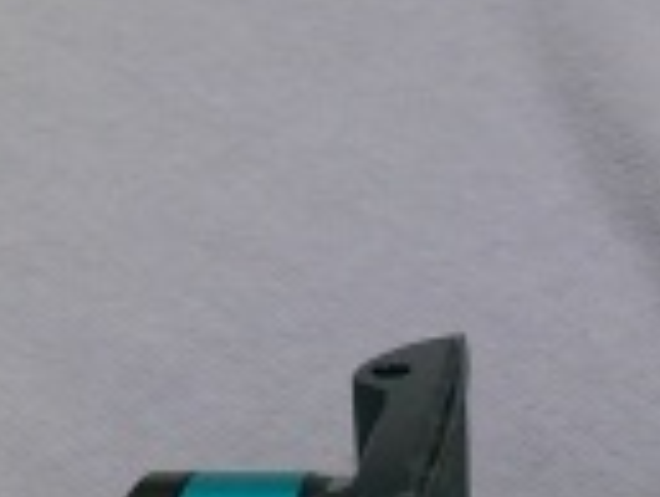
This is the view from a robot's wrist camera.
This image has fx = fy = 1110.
**Question:** Would you say pixel [647, 340] sits under 70 millimeters away from the camera?
**Answer:** No

**Question:** What's the z-distance of pixel [89, 64] from the camera? (Unit: mm)
**Answer:** 191

**Question:** does pixel [550, 120] exceed 300 millimeters in distance from the camera
**Answer:** No

